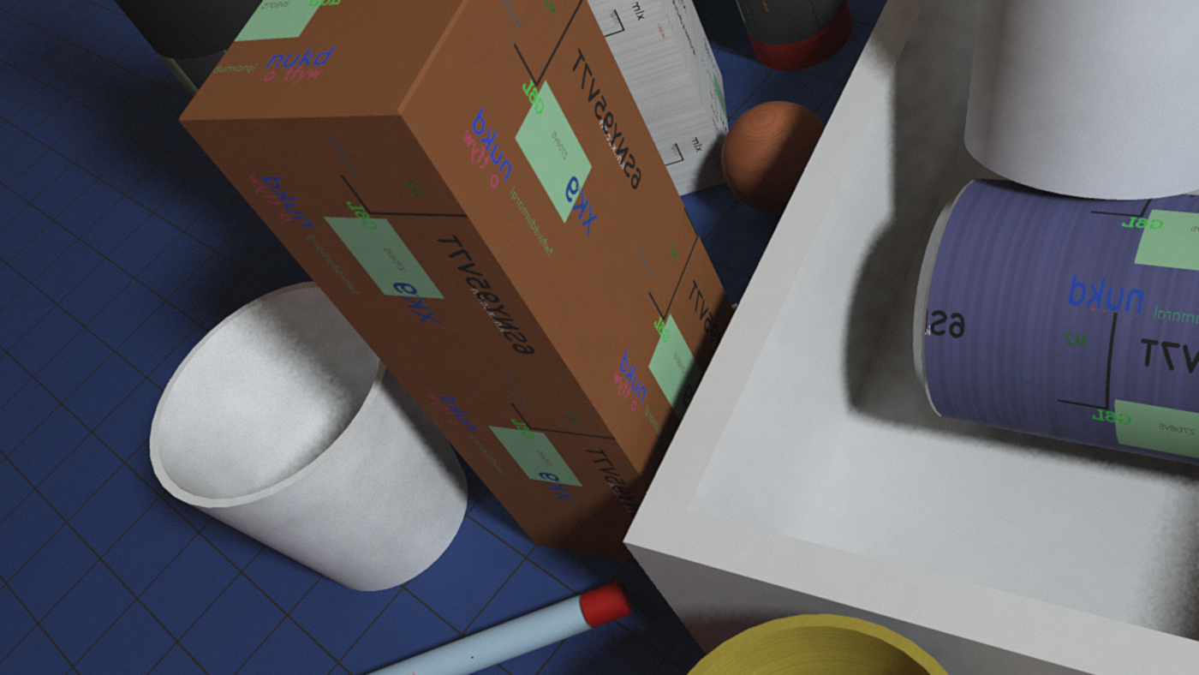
Which one is less deep in the scene, point (315, 479) or the box at (483, 234)?
the box at (483, 234)
How much distance lies between the cup at (284, 420) and point (999, 194), point to point? Measure in millimeters.
265 millimetres
Can you tell how far the cup at (284, 420) is from the camera? Measure in millimeters.
465 millimetres
camera to the ball at (769, 153) distance pls
Measure in millimeters.
460 millimetres
Depth-wise, point (546, 467) or point (790, 120): which comes first?
point (546, 467)
Camera-to-point (1003, 446) range? Measure in millimeters.
391 millimetres
The ball at (769, 153) and the box at (483, 234): distance? Measure in millimeters.
201 millimetres
Looking at this photo, is point (968, 503) or point (1166, 415) farther from where the picture was taken?
point (968, 503)
